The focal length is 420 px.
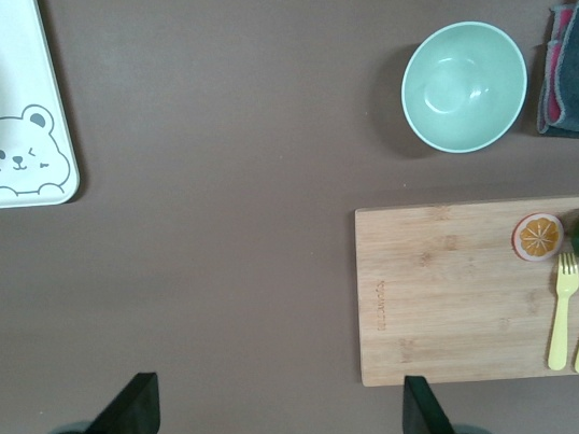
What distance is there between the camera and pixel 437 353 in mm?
515

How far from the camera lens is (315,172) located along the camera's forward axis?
482 millimetres

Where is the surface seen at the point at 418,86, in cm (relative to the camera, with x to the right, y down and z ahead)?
(13.5, -13.6, 43.4)

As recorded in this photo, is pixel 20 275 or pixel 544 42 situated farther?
pixel 20 275

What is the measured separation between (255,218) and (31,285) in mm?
306

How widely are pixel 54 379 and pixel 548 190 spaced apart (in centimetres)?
68.5

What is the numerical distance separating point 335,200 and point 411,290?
143 millimetres

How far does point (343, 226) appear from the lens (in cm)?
49.5

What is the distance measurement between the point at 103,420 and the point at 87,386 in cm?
54.2

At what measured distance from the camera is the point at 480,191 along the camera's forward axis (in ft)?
1.551

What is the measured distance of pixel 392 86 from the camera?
453 mm

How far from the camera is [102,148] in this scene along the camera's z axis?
19.44 inches

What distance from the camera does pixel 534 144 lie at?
45.6 cm

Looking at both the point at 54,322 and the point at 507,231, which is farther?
the point at 54,322

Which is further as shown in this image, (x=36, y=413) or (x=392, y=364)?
(x=36, y=413)

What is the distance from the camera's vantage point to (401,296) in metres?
0.498

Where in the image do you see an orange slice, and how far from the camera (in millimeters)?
[536,237], 463 millimeters

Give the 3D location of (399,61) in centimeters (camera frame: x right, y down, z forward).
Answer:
(11.9, -16.6, 44.6)
